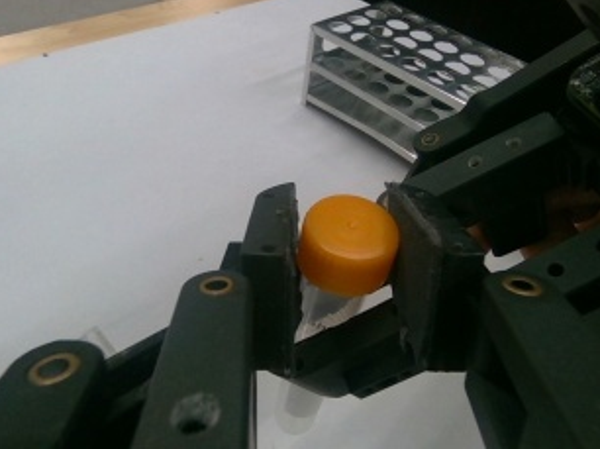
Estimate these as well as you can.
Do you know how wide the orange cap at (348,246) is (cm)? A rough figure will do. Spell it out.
two centimetres

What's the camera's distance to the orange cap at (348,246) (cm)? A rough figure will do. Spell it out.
nine centimetres

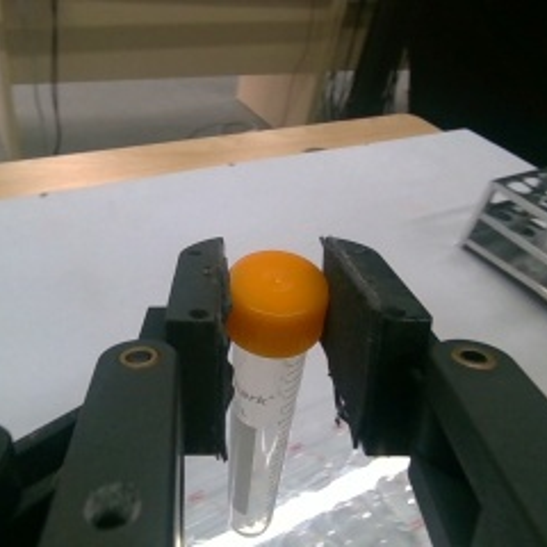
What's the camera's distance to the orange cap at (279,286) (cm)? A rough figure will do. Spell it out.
ten centimetres

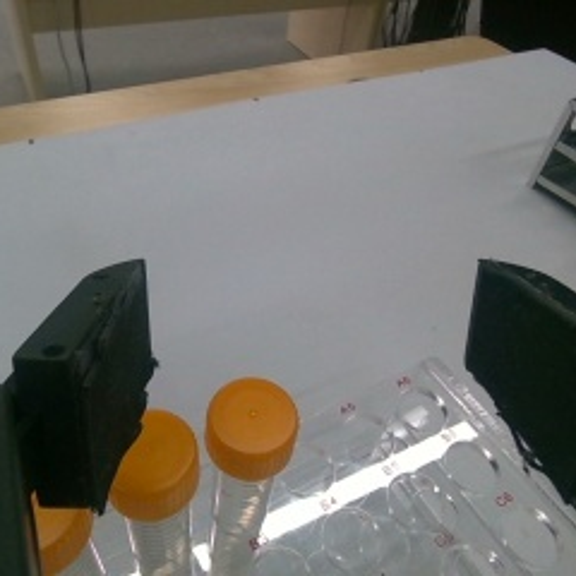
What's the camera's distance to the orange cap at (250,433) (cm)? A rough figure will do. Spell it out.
eleven centimetres

